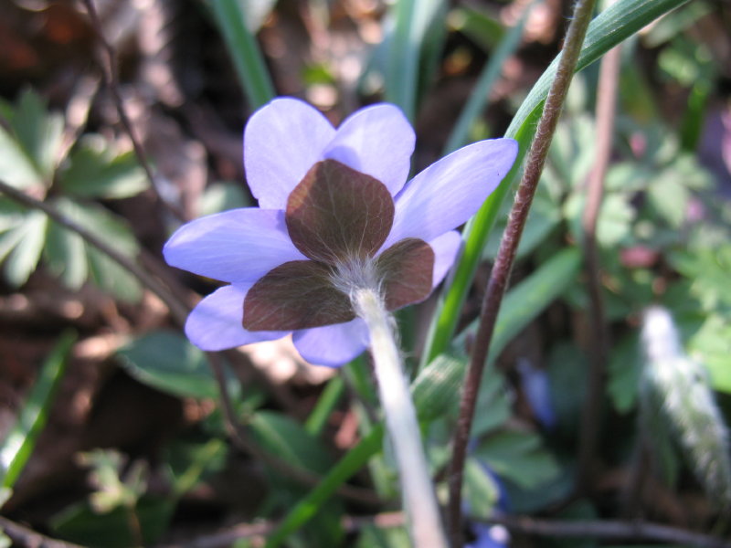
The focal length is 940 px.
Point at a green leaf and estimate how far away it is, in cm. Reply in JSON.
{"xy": [533, 297], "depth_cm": 10.5}
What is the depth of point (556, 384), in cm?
13.2
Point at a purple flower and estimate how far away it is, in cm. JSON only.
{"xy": [331, 229], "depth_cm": 7.0}
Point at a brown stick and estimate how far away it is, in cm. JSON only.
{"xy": [595, 268], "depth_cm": 11.2}
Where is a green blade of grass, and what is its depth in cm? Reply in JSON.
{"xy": [471, 255], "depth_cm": 8.5}
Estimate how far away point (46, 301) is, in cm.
15.8
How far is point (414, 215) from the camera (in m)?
0.07
